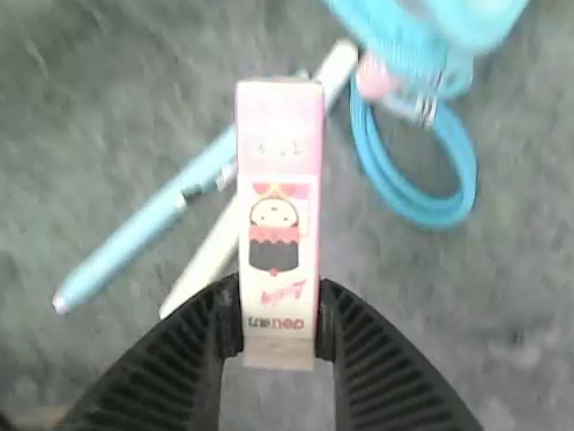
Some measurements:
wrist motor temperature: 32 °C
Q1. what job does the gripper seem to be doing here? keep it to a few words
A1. picking up a pink eraser

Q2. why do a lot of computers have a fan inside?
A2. it moves air through to keep the parts from overheating.

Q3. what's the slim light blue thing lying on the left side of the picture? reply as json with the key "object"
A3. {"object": "pen"}

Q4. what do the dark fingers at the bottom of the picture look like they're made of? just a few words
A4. black plastic or rubber

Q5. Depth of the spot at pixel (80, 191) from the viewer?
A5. Approx. 9.0 inches.

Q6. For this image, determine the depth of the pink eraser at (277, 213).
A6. Approx. 4.5 inches.

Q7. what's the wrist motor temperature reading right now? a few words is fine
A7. 32 °C

